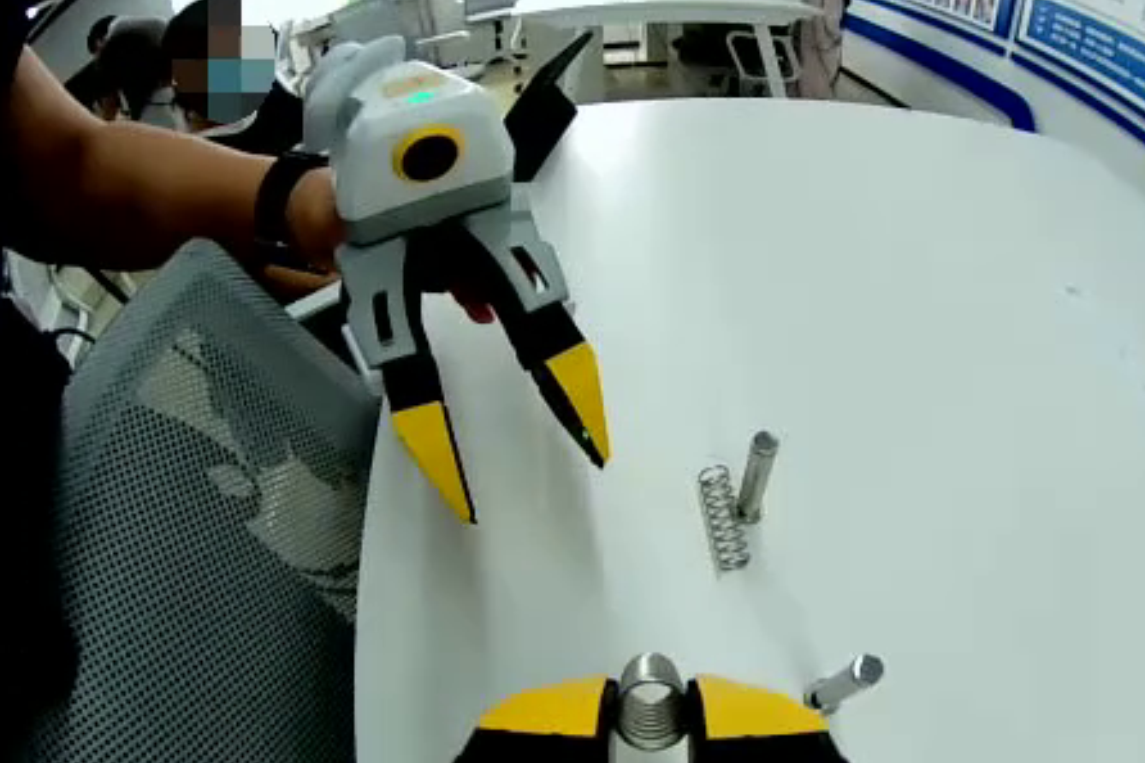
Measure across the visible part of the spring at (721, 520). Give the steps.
Physical size ≈ 5.1 cm
Endpoints: (709, 469), (734, 569)
Apparent size = √((734 − 709)² + (569 − 469)²) = 103 px
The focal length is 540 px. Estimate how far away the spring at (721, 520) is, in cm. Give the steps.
Distance from the camera = focal length × physical size ÷ apparent size = 540 × 5.1 ÷ 103 = 26.7 cm
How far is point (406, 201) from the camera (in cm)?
18.8
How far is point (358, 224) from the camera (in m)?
0.18
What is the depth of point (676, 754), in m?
0.19
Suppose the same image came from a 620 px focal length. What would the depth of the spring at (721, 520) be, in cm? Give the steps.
Distance from the camera = focal length × physical size ÷ apparent size = 620 × 5.1 ÷ 103 = 30.7 cm
